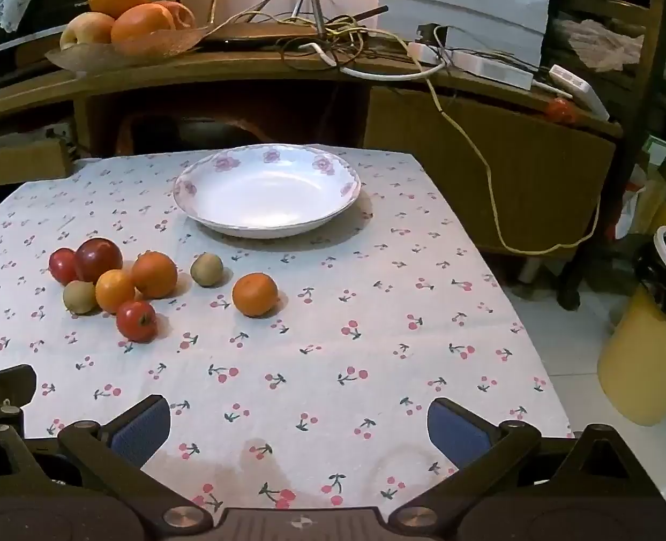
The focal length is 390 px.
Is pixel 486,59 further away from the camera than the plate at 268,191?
Yes.
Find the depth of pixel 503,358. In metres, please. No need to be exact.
Somewhere near 0.26m.
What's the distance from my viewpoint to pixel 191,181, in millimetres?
387mm from the camera.
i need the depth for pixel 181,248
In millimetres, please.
Approximately 335mm.
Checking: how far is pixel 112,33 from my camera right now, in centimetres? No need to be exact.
Its depth is about 39cm.
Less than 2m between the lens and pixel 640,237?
Yes.
